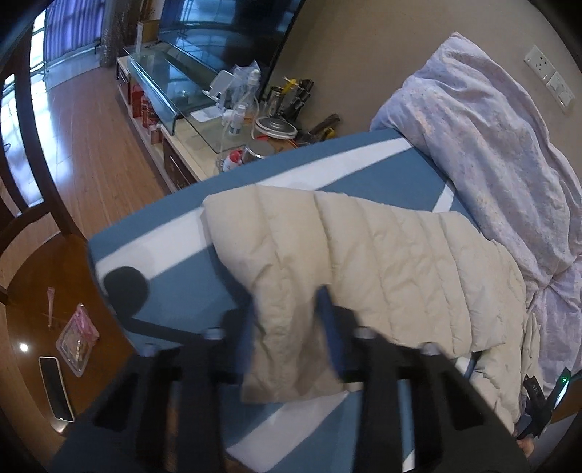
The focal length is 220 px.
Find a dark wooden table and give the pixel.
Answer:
(40, 309)

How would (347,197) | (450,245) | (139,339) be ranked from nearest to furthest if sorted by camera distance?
(139,339) → (347,197) → (450,245)

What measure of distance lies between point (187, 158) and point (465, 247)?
686mm

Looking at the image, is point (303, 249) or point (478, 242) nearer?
point (303, 249)

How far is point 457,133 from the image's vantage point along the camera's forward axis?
0.317m

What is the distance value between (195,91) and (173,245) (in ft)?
2.958

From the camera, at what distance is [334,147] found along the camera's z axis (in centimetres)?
25.8

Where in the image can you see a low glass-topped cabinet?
[187,138]

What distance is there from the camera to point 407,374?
64mm

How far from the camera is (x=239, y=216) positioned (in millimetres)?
127

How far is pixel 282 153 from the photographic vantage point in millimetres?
216

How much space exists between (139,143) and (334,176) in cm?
125.9

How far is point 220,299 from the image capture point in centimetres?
12.5

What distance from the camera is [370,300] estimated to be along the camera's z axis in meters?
0.135

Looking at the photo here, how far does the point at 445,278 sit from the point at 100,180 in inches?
50.96

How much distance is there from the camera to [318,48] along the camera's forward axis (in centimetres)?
53.1

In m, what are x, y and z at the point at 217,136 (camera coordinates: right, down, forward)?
(-0.229, -0.321, 0.630)

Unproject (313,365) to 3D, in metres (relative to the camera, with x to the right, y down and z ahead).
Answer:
(0.013, 0.068, 0.105)

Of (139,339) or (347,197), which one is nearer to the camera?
(139,339)
